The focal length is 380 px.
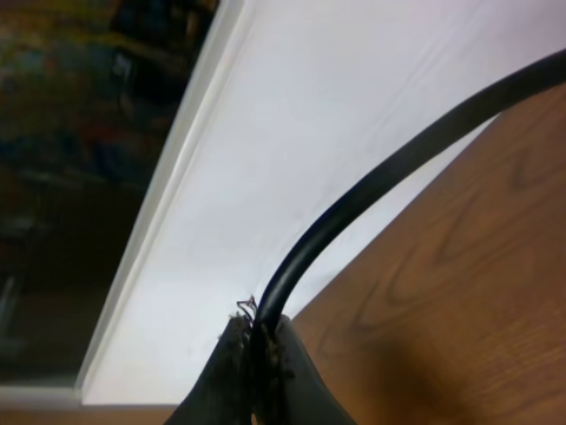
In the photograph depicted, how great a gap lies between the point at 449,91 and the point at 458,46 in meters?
0.06

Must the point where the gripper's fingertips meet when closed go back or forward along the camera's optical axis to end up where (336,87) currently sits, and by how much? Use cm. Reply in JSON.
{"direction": "forward", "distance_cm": 35.3}

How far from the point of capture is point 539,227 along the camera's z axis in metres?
0.45

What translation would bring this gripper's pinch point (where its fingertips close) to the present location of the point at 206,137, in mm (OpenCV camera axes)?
(-85, -125, 365)

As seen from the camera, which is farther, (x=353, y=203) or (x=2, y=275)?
(x=2, y=275)

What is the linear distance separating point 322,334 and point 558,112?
1.652ft

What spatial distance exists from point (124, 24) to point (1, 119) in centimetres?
97.9

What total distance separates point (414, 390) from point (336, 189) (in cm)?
29.8

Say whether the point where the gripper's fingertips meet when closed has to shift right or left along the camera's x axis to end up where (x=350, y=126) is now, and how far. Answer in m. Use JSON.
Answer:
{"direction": "right", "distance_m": 0.093}

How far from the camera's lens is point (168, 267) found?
0.62 metres

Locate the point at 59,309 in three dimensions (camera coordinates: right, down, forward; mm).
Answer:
(-680, 297, 1109)

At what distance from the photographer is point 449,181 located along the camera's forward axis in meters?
0.57

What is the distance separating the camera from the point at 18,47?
181.7 cm

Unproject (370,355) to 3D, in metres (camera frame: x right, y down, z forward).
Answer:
(0.139, 0.229, 0.624)

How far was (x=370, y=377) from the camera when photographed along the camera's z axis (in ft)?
2.02

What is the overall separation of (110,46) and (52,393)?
1.99 m

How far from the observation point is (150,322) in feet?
2.44

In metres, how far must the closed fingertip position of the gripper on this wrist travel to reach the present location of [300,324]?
0.74

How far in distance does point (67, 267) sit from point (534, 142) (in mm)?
1280

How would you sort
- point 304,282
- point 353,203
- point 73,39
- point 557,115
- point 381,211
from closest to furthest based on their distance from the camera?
point 353,203, point 557,115, point 381,211, point 304,282, point 73,39

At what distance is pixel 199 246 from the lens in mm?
603

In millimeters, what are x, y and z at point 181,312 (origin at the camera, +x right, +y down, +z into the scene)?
(-200, 195, 736)

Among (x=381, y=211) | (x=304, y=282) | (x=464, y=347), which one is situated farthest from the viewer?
(x=304, y=282)

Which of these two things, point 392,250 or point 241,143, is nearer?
point 241,143

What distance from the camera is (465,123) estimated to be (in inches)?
3.51

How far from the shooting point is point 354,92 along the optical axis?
1.497ft

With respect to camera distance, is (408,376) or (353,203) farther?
(408,376)
